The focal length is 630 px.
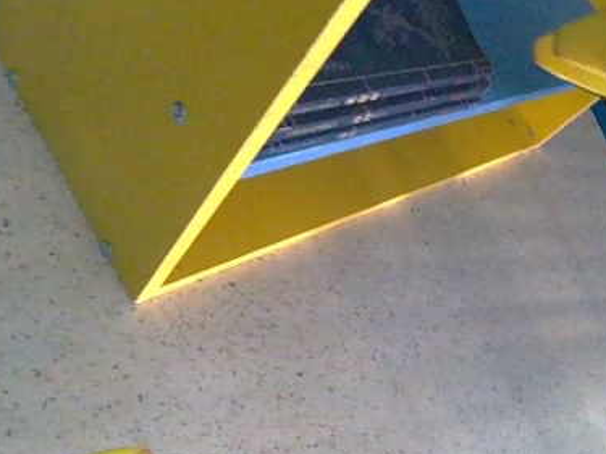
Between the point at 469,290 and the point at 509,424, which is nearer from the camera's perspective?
the point at 509,424

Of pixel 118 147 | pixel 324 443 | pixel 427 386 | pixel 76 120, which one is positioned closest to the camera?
pixel 118 147

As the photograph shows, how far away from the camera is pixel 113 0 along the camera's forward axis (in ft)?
0.993

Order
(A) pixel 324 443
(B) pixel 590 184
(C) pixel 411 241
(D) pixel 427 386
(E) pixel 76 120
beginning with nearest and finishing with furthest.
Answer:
(E) pixel 76 120
(A) pixel 324 443
(D) pixel 427 386
(C) pixel 411 241
(B) pixel 590 184

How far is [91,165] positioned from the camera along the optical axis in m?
0.372

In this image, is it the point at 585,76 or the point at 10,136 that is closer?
the point at 585,76

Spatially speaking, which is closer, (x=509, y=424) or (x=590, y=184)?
(x=509, y=424)

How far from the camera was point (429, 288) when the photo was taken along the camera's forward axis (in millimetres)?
507

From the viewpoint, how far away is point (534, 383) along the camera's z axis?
51.1 centimetres

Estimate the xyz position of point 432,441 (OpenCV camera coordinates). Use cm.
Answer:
(9.2, 15.3, 43.3)

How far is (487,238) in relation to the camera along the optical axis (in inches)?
22.67

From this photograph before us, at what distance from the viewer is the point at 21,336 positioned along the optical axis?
1.136 feet

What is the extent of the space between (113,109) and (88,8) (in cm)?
4.9

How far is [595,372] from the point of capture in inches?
21.95

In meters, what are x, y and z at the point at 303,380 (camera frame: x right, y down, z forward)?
(0.001, 0.101, 0.411)

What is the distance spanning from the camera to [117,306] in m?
0.380

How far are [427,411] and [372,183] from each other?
0.189 metres

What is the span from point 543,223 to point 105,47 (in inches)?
18.70

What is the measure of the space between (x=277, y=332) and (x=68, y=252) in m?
0.137

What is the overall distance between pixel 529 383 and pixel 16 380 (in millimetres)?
382

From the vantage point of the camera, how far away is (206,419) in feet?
1.209

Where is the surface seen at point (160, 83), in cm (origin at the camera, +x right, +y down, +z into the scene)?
(-6.3, -6.4, 29.3)

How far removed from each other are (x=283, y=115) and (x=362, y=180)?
270 mm
